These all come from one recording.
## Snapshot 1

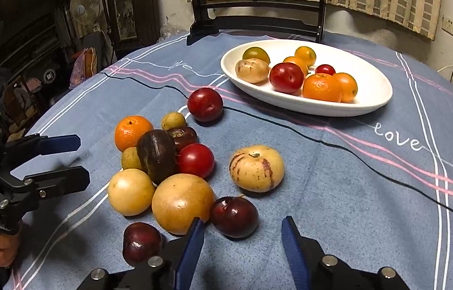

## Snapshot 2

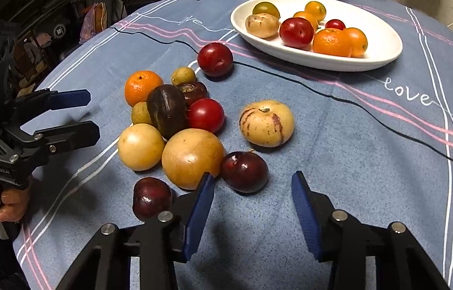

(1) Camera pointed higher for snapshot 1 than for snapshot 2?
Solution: yes
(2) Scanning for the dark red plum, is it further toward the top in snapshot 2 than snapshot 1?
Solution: yes
